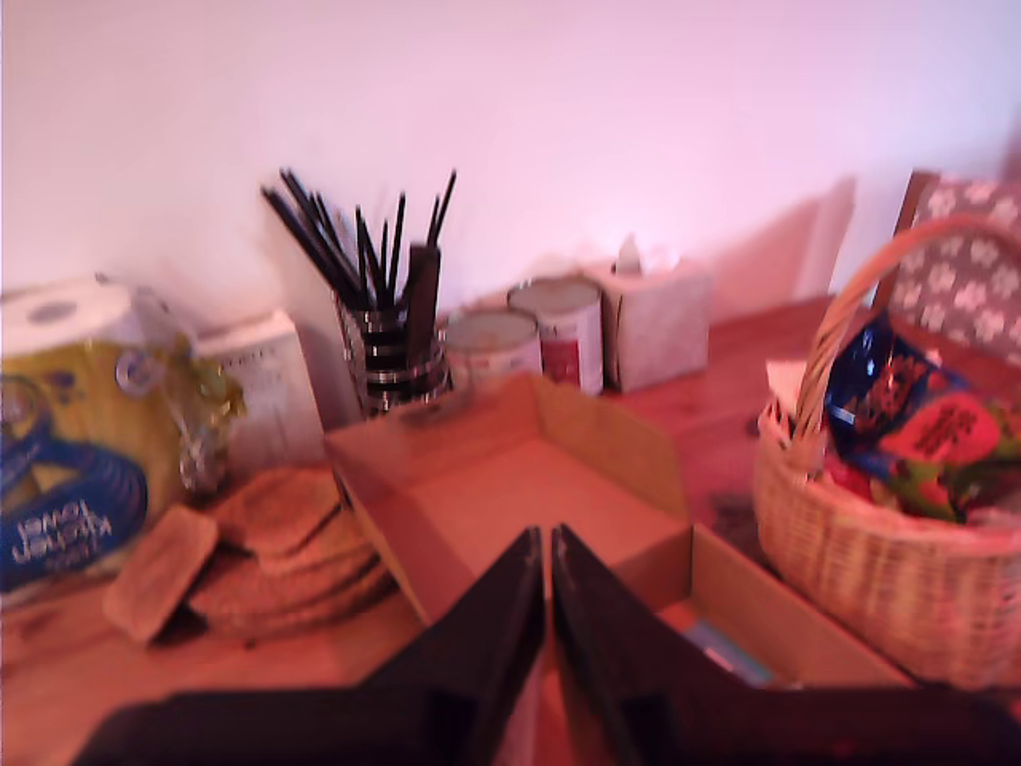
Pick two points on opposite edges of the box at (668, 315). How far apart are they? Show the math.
True size ≈ 12.0 cm
Edge pixels: (603, 330), (709, 307)
Size in the image = √((709 - 603)² + (330 - 307)²) = 108 px
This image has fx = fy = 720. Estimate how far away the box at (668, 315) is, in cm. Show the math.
Depth = focal length · true size / size in the image = 720 · 12.0 / 108 = 80.0 cm
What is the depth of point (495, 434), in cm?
63.3
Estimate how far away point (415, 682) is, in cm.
8.0
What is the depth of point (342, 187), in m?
0.671
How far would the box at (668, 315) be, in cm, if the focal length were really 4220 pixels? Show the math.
Depth = focal length · true size / size in the image = 4220 · 12.0 / 108 = 468.9 cm
